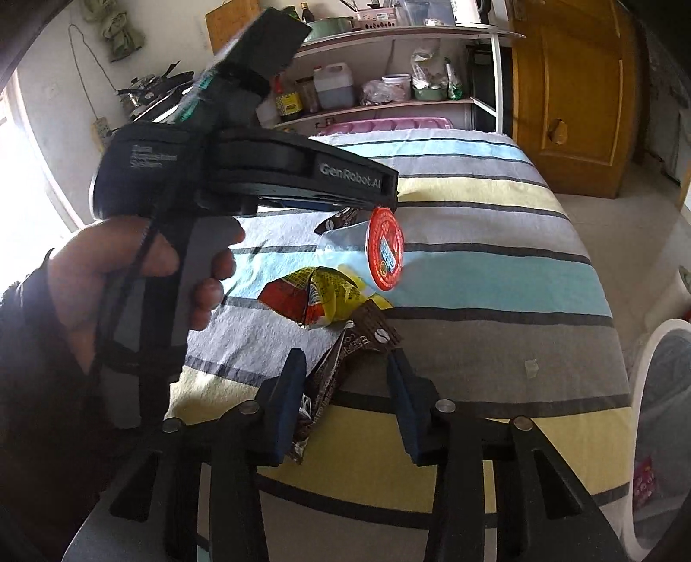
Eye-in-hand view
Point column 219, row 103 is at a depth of 6.6 cm.
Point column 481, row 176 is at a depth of 21.3 cm.
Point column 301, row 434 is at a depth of 10.4 cm.
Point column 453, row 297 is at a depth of 14.0 cm.
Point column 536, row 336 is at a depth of 11.3 cm.
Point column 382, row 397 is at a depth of 11.6 cm.
